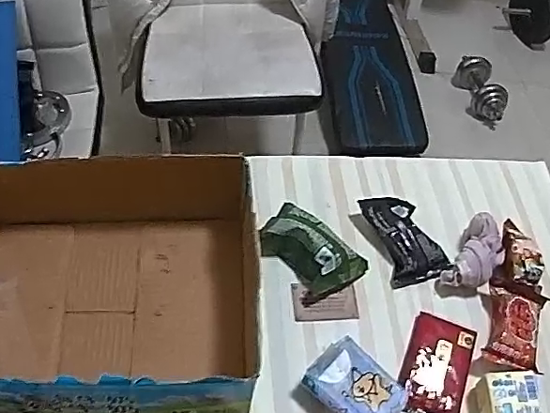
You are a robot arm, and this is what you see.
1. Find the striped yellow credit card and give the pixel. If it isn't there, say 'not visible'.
not visible
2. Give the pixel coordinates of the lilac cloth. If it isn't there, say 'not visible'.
x=480, y=260
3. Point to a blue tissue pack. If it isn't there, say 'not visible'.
x=354, y=388
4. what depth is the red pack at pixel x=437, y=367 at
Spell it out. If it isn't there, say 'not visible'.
fifty-nine centimetres
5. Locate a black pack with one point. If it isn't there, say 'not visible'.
x=402, y=242
